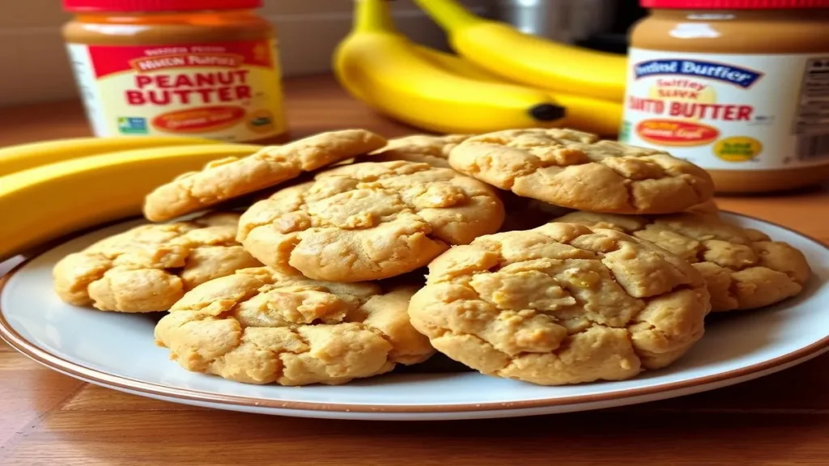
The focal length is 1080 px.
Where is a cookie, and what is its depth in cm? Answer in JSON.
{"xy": [560, 305], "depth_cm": 26.3}
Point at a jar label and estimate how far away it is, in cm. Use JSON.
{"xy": [182, 90], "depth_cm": 42.4}
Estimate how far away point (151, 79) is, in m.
0.420
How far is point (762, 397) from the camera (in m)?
0.271
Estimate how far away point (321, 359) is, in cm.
26.2
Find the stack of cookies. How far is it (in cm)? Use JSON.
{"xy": [478, 233], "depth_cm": 28.3}
